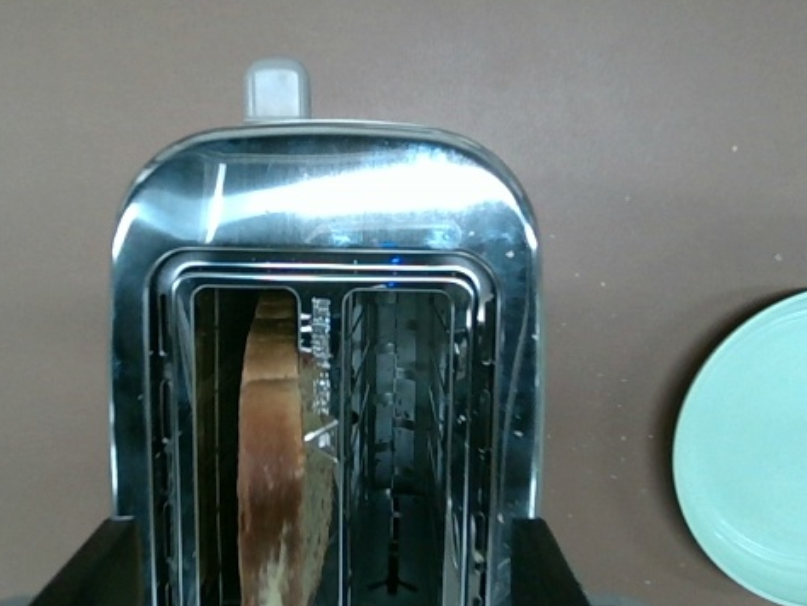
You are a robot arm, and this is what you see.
<question>Would the mint-green plate at pixel [792, 429] mostly fit inside a crop of the image's right half?</question>
<answer>Yes</answer>
<question>If this image were split down the middle into two tiles, which tile would lack the mint-green plate at pixel [792, 429], left or right?</question>
<answer>Left</answer>
